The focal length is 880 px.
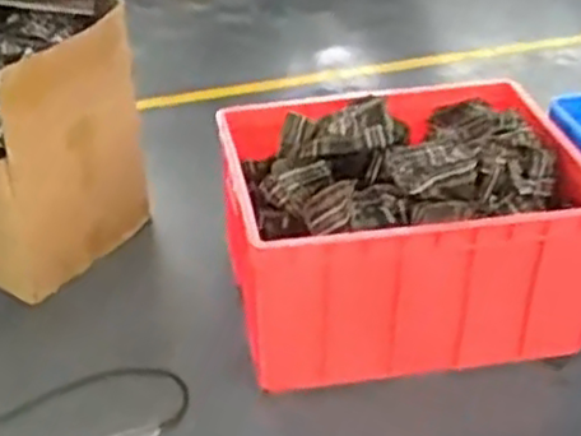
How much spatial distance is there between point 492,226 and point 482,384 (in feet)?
1.36

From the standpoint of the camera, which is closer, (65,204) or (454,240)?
(454,240)

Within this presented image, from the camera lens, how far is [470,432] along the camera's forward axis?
1895mm

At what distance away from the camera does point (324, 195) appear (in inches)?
66.11

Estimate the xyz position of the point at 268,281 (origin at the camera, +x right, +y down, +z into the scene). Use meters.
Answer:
(-0.042, 0.117, 1.638)

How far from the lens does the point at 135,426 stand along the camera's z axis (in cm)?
178.8

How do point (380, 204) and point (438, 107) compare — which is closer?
point (380, 204)

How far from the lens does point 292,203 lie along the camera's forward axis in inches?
66.65

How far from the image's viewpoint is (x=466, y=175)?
1.68 meters

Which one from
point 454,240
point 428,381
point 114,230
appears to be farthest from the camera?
point 114,230

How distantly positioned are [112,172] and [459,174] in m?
0.79

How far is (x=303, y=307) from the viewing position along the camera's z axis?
1.68 m

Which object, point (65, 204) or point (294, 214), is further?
point (65, 204)

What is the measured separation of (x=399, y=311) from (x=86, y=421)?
27.08 inches

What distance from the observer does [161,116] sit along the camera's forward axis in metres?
2.34

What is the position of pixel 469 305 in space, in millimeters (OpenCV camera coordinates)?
(343, 167, 1722)

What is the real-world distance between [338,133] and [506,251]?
38.9 centimetres

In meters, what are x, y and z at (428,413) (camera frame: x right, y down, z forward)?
(0.286, 0.406, 1.857)

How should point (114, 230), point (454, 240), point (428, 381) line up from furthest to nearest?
point (114, 230), point (428, 381), point (454, 240)

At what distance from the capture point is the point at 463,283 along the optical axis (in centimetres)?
167.5

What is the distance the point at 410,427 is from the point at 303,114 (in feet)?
2.27

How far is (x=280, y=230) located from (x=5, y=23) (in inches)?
29.62

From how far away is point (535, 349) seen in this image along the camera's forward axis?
1.83 metres
